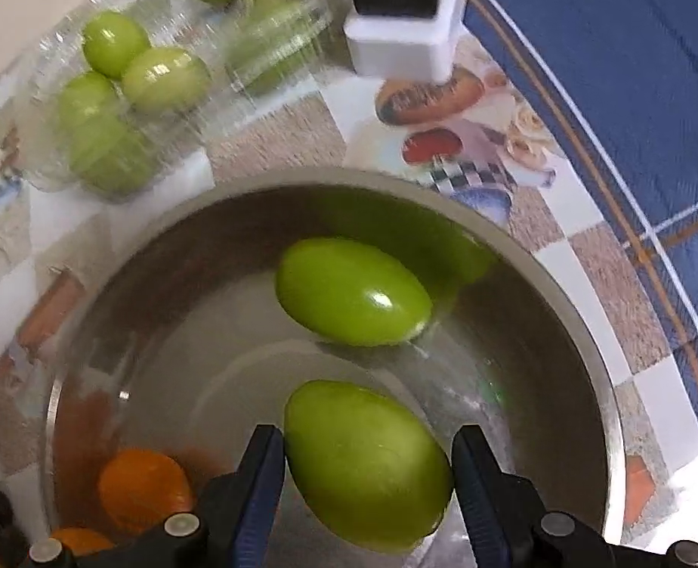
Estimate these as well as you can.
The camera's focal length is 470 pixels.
Find the difference in distance from the camera, the spot at (x=496, y=175) versus the spot at (x=554, y=498).
1. 10 mm 2. 17 mm 3. 29 mm 4. 48 mm

4

Am I right that the spot at (x=325, y=169) is closer to the camera than the spot at (x=264, y=272), or not?
1. Yes 2. No

1

Give me the range from the camera to the spot at (x=120, y=312).
1. 188 mm 2. 308 mm 3. 505 mm

1

Tell me if the spot at (x=438, y=88) is farther away than the spot at (x=444, y=420).
1. No 2. Yes

2

How far from the spot at (x=438, y=88) is the spot at (x=554, y=498)?
1. 89 mm 2. 394 mm 3. 187 mm 4. 831 mm

3

